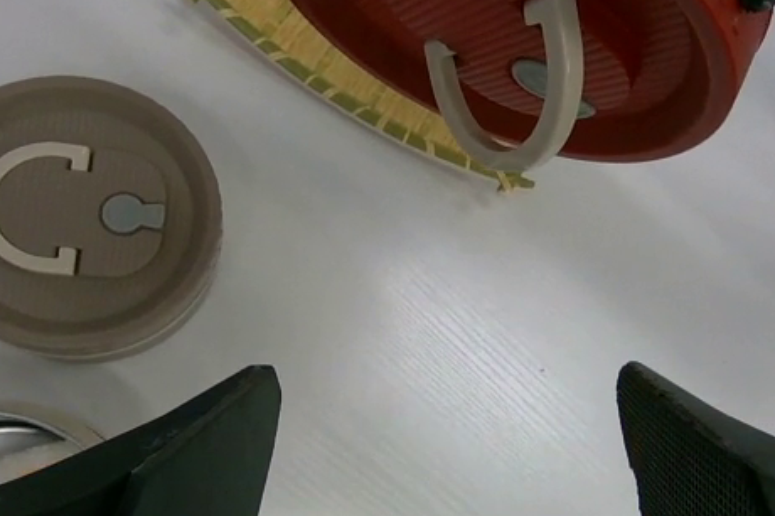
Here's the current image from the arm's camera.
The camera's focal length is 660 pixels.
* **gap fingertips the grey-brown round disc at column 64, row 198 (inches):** 7.8
